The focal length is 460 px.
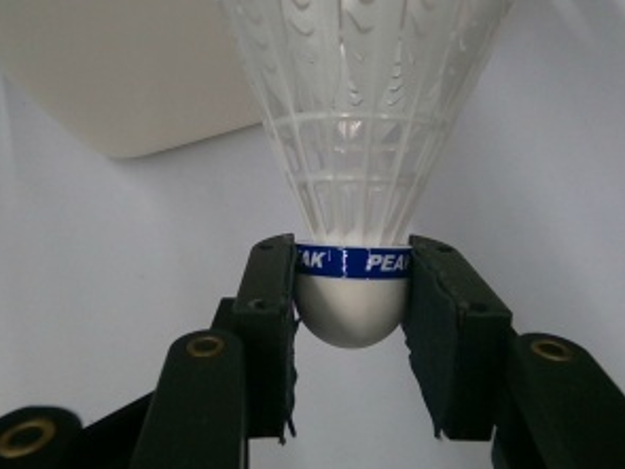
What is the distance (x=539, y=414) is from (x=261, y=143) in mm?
226

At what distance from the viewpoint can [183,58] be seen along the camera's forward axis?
18.4cm

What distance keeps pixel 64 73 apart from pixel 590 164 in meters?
0.27

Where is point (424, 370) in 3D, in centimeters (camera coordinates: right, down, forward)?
(2.1, 2.6, 8.7)

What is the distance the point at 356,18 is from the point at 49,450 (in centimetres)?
7.3

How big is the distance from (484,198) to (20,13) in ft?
0.73

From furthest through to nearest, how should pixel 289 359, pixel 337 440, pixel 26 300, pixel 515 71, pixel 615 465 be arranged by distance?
pixel 515 71 > pixel 26 300 > pixel 337 440 > pixel 289 359 > pixel 615 465

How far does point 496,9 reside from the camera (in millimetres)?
78

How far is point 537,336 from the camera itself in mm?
71

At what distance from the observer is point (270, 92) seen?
8.4 centimetres

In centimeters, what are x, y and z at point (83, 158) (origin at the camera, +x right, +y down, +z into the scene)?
(-13.1, -4.4, 26.0)

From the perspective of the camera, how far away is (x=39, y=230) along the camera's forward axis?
247 mm

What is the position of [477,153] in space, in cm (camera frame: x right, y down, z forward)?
(9.3, -4.5, 26.1)

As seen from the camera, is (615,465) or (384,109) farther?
(384,109)

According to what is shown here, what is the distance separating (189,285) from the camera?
0.779ft

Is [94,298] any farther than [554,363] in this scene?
Yes

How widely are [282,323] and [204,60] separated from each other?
0.497 ft

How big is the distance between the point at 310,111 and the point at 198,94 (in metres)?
0.15

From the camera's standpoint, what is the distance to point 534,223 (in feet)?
0.81

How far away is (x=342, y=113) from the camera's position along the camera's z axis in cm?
8.1

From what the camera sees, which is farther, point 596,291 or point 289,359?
point 596,291

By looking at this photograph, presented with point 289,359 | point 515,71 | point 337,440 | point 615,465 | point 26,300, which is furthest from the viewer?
point 515,71

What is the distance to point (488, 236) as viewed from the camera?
24.6 cm
